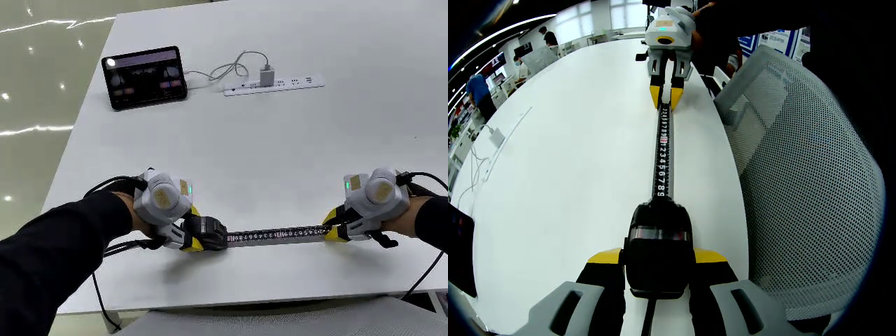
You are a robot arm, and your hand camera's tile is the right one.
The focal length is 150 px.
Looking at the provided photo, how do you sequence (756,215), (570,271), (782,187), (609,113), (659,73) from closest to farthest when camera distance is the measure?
(570,271) < (782,187) < (756,215) < (659,73) < (609,113)

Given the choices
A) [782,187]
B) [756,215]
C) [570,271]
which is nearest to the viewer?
[570,271]

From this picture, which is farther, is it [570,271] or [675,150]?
[675,150]

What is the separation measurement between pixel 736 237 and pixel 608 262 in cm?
15.3

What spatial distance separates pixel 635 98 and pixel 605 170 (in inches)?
7.80

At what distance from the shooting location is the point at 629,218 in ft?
0.559

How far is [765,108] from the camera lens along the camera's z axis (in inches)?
7.78

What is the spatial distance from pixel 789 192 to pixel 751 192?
0.228ft

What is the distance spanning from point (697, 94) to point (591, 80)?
1.146 feet

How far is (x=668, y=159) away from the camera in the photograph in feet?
0.695

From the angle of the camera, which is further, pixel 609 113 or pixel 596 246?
pixel 609 113

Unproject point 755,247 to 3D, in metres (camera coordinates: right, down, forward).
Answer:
(0.128, 0.100, 0.163)

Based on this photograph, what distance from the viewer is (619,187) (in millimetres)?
190

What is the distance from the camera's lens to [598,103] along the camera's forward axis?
0.295m

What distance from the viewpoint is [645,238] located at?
8.5 cm

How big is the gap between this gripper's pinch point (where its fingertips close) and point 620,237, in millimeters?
69

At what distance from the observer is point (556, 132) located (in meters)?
0.245

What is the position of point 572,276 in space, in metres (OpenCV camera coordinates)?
(-0.111, 0.122, 0.124)

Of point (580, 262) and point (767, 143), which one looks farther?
point (767, 143)

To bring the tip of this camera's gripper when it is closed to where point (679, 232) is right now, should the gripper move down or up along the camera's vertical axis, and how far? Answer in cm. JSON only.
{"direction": "up", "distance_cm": 2.3}

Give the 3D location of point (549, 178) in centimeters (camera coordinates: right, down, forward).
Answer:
(-18.6, 0.5, 19.0)

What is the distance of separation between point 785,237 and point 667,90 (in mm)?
379

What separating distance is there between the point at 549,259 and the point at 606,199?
0.403 feet

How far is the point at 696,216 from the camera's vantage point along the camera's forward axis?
0.575ft

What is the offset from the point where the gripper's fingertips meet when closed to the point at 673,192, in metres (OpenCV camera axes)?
(0.008, -0.038, 0.075)

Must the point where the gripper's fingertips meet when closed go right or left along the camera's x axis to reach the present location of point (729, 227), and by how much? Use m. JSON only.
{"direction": "right", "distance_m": 0.080}

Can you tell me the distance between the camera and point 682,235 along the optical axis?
0.089 metres
